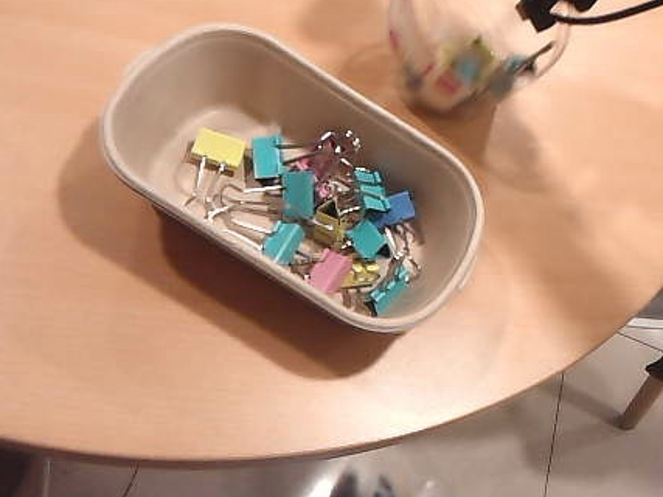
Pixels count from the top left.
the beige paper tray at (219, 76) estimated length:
189 millimeters
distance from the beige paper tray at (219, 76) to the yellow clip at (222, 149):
40 millimeters
